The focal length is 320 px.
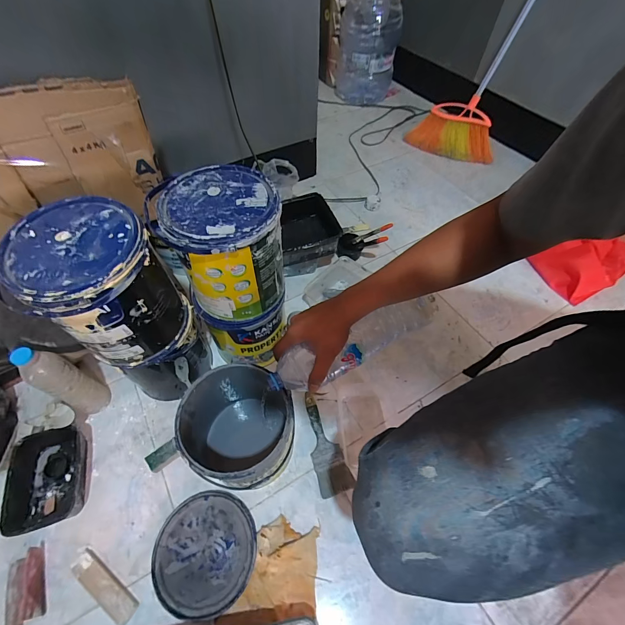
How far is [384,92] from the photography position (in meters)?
1.489

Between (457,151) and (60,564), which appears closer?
(60,564)

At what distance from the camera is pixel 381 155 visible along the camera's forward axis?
1254 millimetres

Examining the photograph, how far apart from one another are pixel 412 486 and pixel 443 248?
1.006 feet

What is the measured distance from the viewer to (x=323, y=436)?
0.635m

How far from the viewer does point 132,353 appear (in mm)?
505

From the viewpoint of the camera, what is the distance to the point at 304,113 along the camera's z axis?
3.218 ft

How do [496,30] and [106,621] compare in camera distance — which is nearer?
[106,621]

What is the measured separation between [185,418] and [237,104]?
0.784 metres

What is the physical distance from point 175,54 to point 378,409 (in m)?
0.883

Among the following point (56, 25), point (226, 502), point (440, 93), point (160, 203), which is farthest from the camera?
point (440, 93)

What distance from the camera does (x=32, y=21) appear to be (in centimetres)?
62.4

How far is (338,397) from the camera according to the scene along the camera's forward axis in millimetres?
701

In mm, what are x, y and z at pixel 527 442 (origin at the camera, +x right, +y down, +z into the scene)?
(205, 125, 304)

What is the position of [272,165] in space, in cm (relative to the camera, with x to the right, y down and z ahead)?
(-11.7, -42.2, 92.5)

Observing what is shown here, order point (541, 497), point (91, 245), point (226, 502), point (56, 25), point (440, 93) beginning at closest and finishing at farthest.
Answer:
point (541, 497), point (91, 245), point (226, 502), point (56, 25), point (440, 93)

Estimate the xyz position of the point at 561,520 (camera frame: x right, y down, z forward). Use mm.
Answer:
(220, 185, 279)

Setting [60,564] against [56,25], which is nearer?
[60,564]

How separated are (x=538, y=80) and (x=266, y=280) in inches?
47.05

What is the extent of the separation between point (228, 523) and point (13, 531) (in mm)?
359

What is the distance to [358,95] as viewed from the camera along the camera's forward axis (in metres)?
1.469

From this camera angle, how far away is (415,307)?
0.569 m

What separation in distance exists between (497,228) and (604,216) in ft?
0.481
